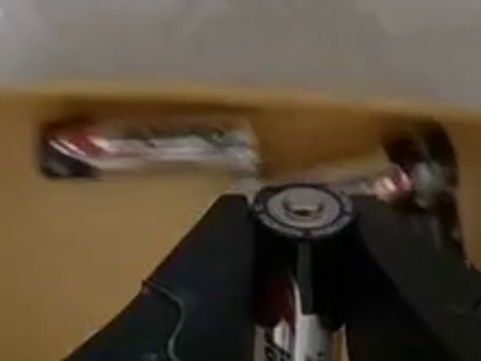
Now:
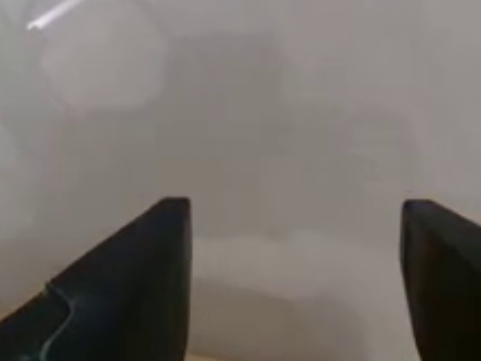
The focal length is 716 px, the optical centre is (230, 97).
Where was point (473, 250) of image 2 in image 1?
on the gripper
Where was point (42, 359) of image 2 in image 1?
on the gripper
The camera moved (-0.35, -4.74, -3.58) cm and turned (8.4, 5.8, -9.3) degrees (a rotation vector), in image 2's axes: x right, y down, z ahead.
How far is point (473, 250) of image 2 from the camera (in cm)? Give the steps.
Match in image 1: it moves with the camera, so can't triangulate
Depth by eye ≈ 8.2 cm
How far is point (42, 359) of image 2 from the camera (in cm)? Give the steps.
Match in image 1: it moves with the camera, so can't triangulate
Depth by eye ≈ 5.9 cm
